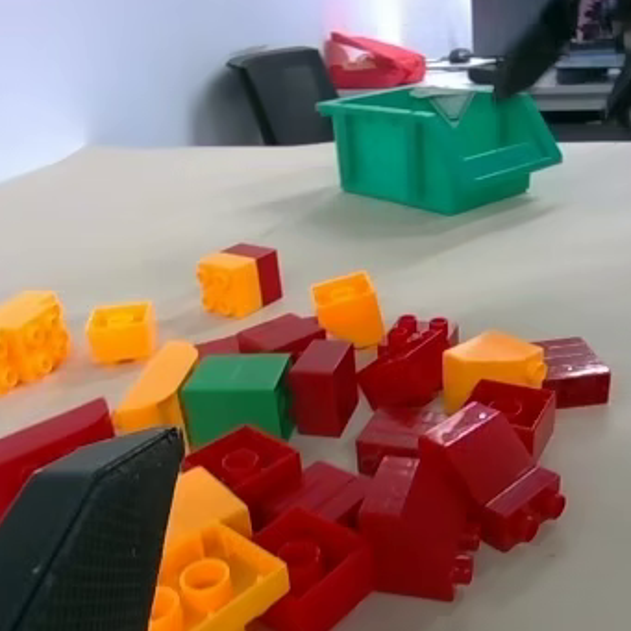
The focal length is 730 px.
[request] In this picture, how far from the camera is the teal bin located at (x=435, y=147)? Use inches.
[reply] 21.1in
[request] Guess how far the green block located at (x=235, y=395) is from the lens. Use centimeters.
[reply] 27.4cm
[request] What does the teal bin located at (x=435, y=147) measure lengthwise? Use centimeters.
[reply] 18.1cm
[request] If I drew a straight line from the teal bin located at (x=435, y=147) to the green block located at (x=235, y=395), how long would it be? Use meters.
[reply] 0.337m
